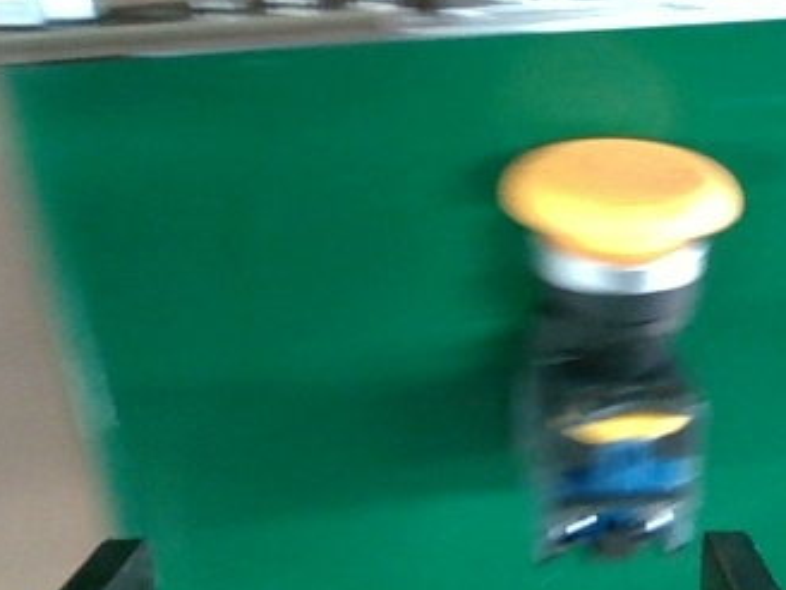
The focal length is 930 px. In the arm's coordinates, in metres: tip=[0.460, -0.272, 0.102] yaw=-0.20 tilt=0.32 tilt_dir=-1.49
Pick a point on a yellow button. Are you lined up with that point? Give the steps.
Yellow button: pixel (614, 200)
Spot straight below the gripper: (425, 418)
Error right in the picture ~ 0.037 m
Error up in the picture ~ 0.054 m
Picture right, in the arm's axes = (cos(yaw), sin(yaw)) = (cos(-0.20), sin(-0.20)) = (0.980, -0.199)
Picture up, in the arm's axes = (-sin(yaw), cos(yaw)) = (0.199, 0.980)
Move = error right * picture right + error up * picture up = 0.037 * (0.980, -0.199) + 0.054 * (0.199, 0.980) = (0.047, 0.046) m
New position = tip + move = (0.460, -0.272) + (0.047, 0.046) = (0.507, -0.226) m
Distance to move = sqrt(0.047**2 + 0.046**2) = 0.066 m
Lined up (within 0.02 m)? 0.066 >= 0.02, so no
